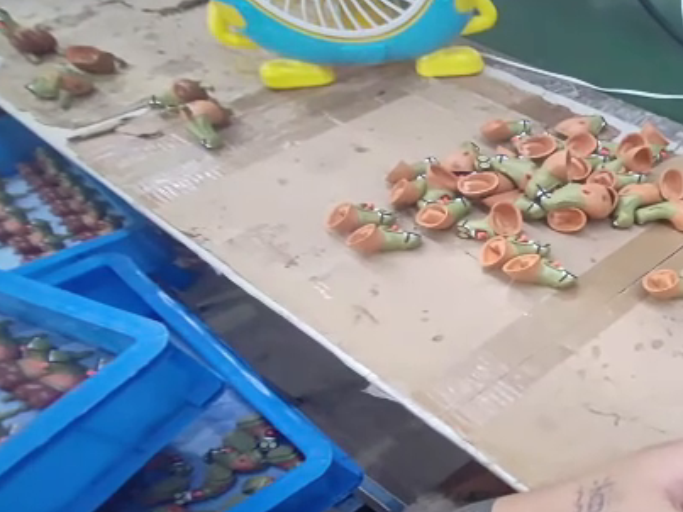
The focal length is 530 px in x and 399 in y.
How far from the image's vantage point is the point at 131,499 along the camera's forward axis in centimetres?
59.6

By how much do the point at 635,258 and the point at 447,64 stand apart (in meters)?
0.38

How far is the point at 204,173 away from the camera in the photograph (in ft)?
1.96

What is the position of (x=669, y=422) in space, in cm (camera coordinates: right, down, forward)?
(19.2, 13.1, 26.9)

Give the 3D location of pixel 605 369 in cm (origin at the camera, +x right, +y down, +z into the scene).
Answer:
(16.5, 9.4, 31.2)

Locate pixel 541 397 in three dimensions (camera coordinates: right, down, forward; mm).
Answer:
(118, 115, 312)

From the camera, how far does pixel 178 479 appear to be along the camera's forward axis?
1.961ft

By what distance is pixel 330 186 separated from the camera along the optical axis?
0.53 metres

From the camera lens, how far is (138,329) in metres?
0.48

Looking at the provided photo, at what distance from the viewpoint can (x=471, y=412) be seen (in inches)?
12.65

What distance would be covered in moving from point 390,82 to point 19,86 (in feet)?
1.26

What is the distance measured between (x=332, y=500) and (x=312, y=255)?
0.31 metres

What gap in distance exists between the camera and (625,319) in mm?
336

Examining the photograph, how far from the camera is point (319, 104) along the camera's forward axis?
649mm

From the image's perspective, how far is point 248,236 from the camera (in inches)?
20.06
